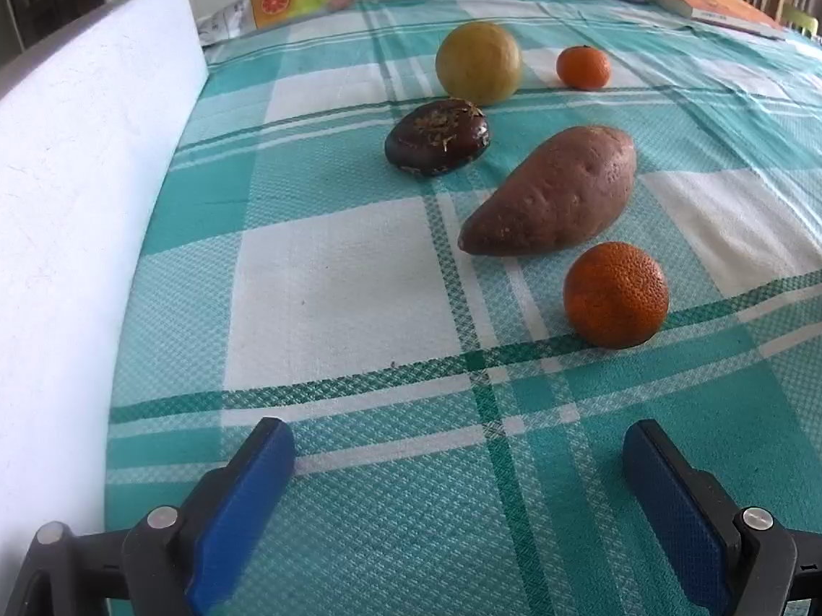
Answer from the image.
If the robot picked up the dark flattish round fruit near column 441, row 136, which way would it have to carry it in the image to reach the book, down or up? up
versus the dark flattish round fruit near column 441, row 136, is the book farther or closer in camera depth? farther
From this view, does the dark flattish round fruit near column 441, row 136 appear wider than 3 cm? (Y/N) Y
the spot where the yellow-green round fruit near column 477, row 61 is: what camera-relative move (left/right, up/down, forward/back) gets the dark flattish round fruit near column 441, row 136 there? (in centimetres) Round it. right 2 cm, up 6 cm, forward 3 cm
